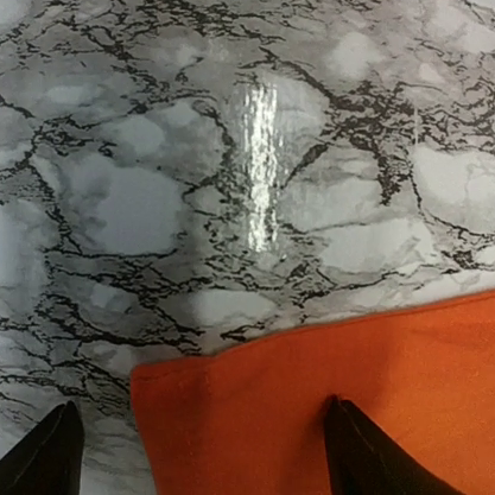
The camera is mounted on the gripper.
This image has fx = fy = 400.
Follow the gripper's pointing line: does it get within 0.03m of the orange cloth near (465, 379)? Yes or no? No
